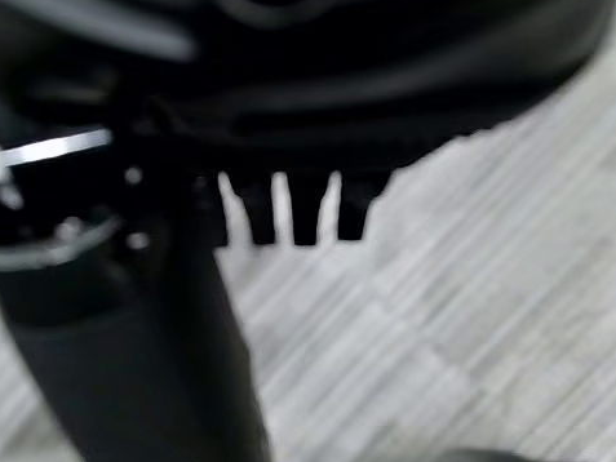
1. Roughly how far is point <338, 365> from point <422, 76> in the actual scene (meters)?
From point <338, 365> to point <422, 76> it is 0.568 m.
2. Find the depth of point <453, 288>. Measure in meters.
Along the camera's viewing axis, point <453, 288> is 0.572 m out.
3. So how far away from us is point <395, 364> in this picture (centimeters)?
The depth of point <395, 364> is 56.9 cm.
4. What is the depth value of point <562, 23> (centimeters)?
The camera sees point <562, 23> at a depth of 6.7 cm.
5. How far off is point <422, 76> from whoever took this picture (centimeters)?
Point <422, 76> lies at roughly 6.3 cm from the camera.
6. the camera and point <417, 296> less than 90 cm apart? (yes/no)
yes
